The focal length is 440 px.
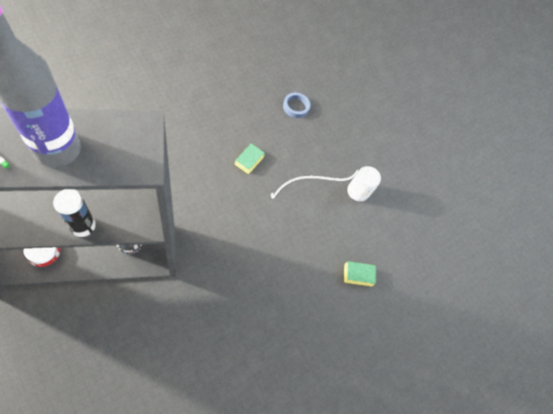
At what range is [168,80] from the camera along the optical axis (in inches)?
60.71

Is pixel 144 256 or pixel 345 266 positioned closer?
pixel 144 256

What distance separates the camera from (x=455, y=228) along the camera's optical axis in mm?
1487

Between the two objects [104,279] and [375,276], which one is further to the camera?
[375,276]

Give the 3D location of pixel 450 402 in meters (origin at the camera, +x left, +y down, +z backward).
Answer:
(-0.493, 0.554, -1.237)

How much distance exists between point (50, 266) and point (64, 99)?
57.6 centimetres

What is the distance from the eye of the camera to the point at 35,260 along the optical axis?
115.8 centimetres

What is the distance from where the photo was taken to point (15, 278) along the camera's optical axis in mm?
1164

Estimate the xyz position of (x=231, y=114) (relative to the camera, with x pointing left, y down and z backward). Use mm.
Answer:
(159, -325, -1527)

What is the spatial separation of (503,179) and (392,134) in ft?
1.450

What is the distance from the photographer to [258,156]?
1.444 metres

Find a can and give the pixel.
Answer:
[364, 184]

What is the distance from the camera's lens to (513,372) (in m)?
1.306

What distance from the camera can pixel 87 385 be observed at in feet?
3.607

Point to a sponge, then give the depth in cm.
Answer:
(250, 158), 143.5 cm

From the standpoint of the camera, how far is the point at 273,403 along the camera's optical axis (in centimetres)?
115.6

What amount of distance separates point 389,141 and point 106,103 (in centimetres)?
99.4

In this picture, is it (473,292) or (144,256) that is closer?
(144,256)

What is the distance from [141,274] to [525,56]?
1853 mm
